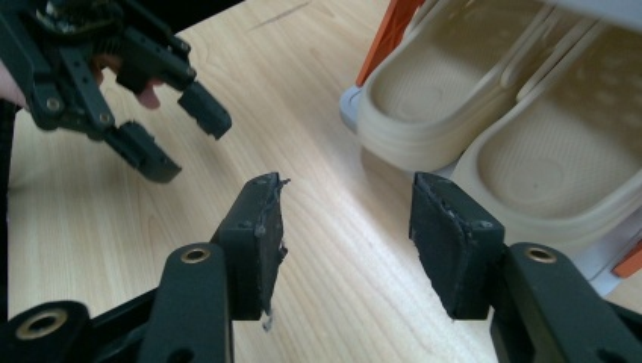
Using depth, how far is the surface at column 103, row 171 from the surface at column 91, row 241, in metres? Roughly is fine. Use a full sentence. As the crow flies, the surface at column 103, row 171 to the surface at column 91, row 241 is 0.08 metres.
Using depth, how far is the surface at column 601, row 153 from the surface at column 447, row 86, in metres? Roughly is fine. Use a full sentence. As the crow flies, the surface at column 601, row 153 to the surface at column 447, row 86 is 0.10 metres.
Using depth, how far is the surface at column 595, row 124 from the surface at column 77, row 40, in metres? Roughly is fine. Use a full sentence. As the crow flies, the surface at column 595, row 124 to the surface at column 77, row 40 is 0.31 metres.
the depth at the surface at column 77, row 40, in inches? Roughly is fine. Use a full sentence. Seen from the camera, the surface at column 77, row 40 lies at a depth of 7 inches.
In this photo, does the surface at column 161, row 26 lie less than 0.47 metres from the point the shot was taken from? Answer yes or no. Yes
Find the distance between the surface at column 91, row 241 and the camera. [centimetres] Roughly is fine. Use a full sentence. The distance from the camera to the surface at column 91, row 241 is 28 centimetres.
